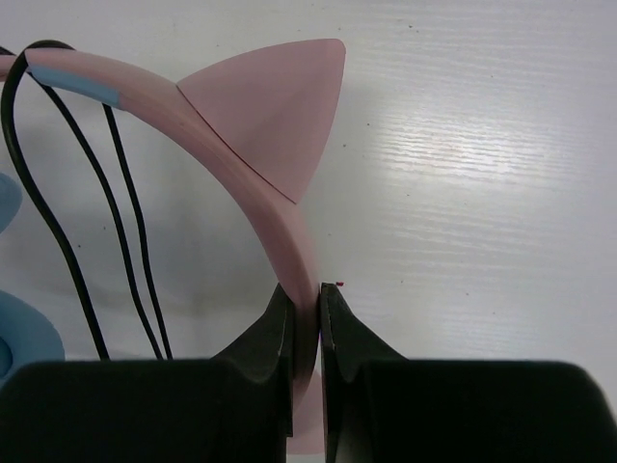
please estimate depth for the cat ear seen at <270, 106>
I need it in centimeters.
10.6 cm

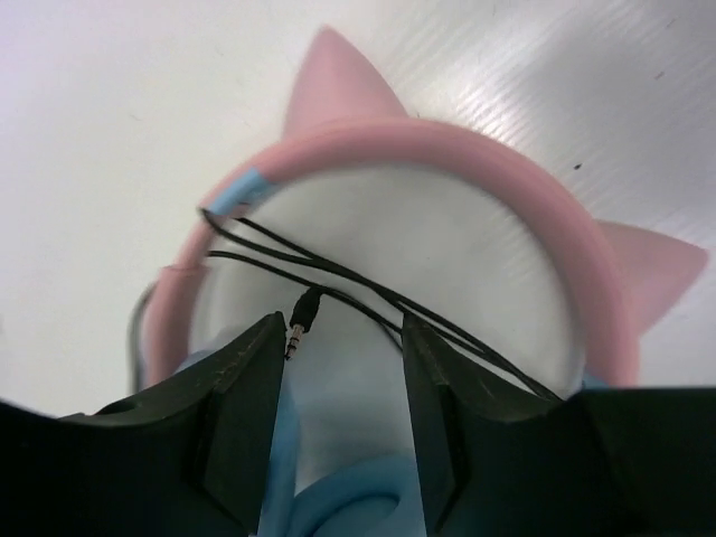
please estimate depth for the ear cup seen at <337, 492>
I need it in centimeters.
18.7 cm

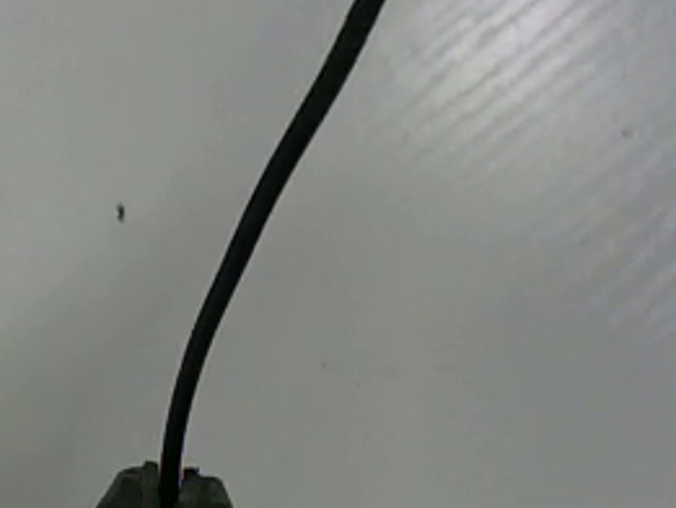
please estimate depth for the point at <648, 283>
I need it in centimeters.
20.7 cm

